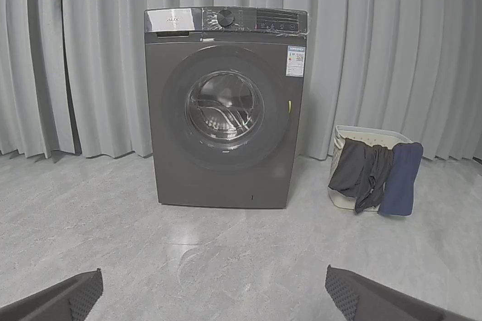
Q: How much is the width of the washing machine at pixel (x=223, y=68) (inches)?
A: About 22.9 in.
Q: What's the camera depth reading for the washing machine at pixel (x=223, y=68) (inches)?
A: About 32.5 in.
Q: How far apart, point to point, are the washing machine at pixel (x=223, y=68) and the cloth at pixel (x=396, y=202) (inches)?
A: About 36.6 in.
Q: How far back from the lens is the cloth at pixel (x=396, y=202) (inches)?
A: About 34.0 in.
